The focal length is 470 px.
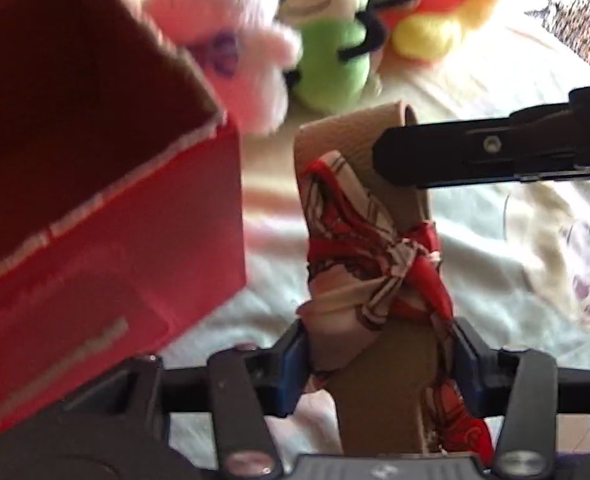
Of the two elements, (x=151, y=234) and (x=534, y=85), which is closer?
(x=151, y=234)

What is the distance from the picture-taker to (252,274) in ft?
0.84

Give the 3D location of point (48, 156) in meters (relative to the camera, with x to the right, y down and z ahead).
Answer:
(-0.170, -0.053, 0.280)

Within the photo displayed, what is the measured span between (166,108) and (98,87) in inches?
5.79

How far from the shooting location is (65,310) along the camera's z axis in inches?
5.66

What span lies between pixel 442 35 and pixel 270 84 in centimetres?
15.1

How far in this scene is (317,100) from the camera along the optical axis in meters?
0.30

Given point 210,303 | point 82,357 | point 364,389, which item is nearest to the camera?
point 364,389

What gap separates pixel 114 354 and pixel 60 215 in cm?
11.2

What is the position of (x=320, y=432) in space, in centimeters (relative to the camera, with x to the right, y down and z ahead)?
(1.0, 9.5, 21.6)

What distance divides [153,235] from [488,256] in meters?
0.20

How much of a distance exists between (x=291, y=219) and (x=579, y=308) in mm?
189

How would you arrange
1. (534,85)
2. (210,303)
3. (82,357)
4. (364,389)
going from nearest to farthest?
(364,389) → (82,357) → (210,303) → (534,85)

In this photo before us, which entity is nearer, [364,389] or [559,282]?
[364,389]

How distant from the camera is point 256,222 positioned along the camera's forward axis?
27.1cm

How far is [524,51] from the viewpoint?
0.39 metres

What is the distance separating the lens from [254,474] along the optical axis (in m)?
0.06

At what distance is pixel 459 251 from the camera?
26.8 centimetres

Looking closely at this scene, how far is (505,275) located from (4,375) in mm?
265

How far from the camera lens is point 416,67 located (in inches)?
13.90

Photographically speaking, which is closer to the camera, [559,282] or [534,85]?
[559,282]

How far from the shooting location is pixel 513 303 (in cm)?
25.3

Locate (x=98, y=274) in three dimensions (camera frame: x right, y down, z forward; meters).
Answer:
(-0.066, 0.012, 0.144)
